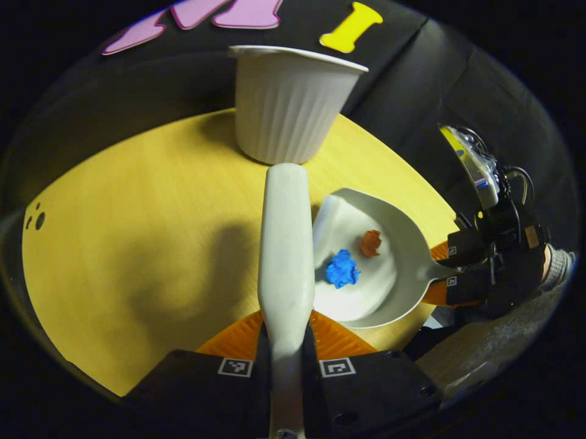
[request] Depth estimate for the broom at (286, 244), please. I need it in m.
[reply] Somewhere near 0.115 m.
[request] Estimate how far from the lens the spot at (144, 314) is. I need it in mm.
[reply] Estimated at 174 mm.
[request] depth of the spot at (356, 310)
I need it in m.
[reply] The spot at (356, 310) sits about 0.246 m away.
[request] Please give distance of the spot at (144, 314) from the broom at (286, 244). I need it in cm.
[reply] The distance is about 23.9 cm.
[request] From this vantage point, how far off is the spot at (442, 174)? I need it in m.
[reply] Depth: 0.651 m.
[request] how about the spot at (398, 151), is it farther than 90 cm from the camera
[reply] no
